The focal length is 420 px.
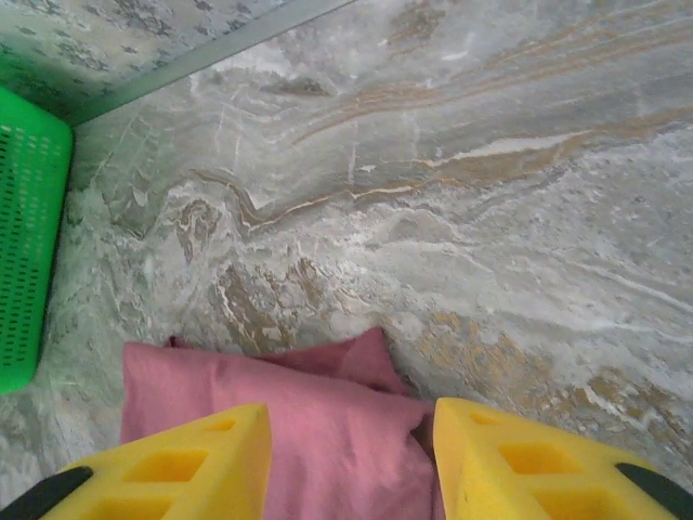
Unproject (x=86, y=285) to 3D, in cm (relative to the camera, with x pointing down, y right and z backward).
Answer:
(2.5, -26.2, -42.0)

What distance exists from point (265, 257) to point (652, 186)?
204 mm

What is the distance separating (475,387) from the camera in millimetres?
183

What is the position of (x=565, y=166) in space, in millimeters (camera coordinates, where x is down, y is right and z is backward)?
(-39, 90, -173)

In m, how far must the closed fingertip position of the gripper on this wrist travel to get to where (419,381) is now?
0.112

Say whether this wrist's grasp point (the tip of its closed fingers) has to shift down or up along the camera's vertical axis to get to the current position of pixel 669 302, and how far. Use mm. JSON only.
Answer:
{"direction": "up", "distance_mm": 21}

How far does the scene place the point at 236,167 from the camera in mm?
301

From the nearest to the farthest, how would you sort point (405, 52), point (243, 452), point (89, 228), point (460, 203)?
point (243, 452) < point (460, 203) < point (405, 52) < point (89, 228)

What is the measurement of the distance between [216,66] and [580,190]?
288 millimetres

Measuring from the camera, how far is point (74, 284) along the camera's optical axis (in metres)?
0.437

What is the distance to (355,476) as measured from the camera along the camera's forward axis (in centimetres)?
17.4

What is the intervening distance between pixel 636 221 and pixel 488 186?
0.059 meters

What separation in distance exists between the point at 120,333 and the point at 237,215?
17.2cm

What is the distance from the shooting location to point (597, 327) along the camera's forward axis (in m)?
0.159

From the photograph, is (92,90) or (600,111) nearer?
(600,111)

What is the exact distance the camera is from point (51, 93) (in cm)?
49.6

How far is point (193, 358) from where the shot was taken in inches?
9.91

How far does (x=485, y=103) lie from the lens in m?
0.197

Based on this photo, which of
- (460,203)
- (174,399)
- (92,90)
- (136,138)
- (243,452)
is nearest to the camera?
(243,452)

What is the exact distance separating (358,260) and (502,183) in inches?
3.25

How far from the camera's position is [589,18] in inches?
6.89

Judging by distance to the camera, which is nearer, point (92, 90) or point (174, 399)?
point (174, 399)

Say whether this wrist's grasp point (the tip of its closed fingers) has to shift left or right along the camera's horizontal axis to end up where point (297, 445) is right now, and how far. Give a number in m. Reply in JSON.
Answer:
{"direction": "left", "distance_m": 0.024}

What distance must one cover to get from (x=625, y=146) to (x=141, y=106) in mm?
402

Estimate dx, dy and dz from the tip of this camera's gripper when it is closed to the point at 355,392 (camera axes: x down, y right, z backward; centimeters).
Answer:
(2.0, 0.2, -8.3)

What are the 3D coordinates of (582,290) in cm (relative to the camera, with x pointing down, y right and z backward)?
(1.2, 9.1, -16.4)

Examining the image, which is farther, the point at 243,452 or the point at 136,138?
the point at 136,138
